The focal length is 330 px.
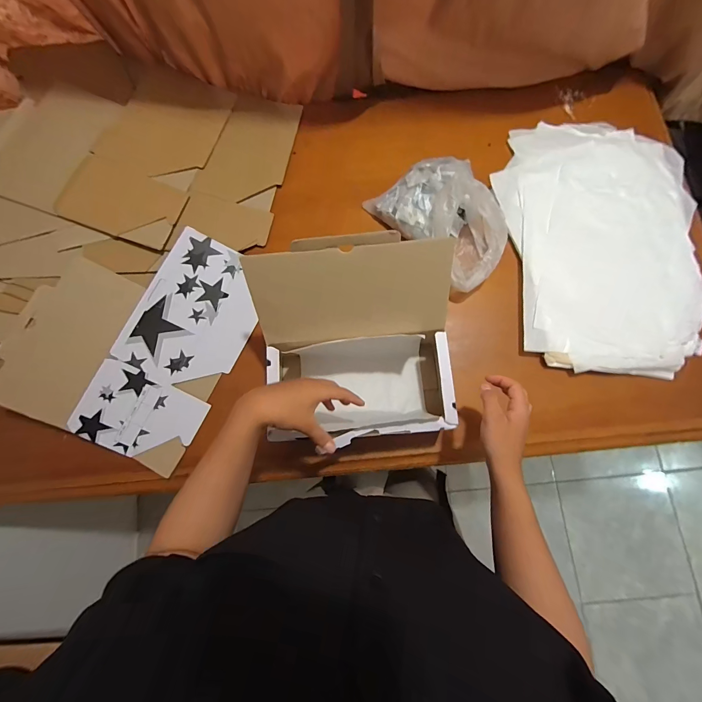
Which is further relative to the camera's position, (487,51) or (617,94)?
(617,94)

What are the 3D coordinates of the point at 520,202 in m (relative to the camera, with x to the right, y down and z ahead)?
(0.327, -0.288, 0.629)

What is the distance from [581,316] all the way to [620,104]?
49.1 cm

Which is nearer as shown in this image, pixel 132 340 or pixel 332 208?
pixel 132 340

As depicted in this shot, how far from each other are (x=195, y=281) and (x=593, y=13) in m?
0.825

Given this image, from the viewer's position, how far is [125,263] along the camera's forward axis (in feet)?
1.995

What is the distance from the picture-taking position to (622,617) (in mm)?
1176

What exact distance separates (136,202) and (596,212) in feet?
2.949

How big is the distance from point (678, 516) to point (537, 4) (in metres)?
1.635

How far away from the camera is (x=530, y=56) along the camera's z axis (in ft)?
2.053

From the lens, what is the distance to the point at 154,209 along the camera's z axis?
0.689m

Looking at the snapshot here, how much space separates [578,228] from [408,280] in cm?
40.7

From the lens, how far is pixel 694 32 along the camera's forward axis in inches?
23.85

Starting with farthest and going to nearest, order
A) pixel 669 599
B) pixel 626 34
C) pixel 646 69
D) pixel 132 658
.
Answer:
pixel 669 599, pixel 646 69, pixel 626 34, pixel 132 658

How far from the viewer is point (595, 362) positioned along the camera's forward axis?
0.576 meters

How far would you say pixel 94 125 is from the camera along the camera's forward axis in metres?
0.702

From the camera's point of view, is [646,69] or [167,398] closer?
[167,398]

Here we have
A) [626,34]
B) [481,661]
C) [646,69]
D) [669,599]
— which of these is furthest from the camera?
[669,599]

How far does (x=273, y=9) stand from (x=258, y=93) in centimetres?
18.9

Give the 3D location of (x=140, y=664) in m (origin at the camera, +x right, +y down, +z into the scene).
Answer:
(-0.173, 0.259, 0.274)

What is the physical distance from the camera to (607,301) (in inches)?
23.32

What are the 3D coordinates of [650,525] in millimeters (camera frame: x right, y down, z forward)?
(1106, 645, 1212)

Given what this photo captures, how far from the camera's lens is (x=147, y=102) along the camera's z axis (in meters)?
0.693
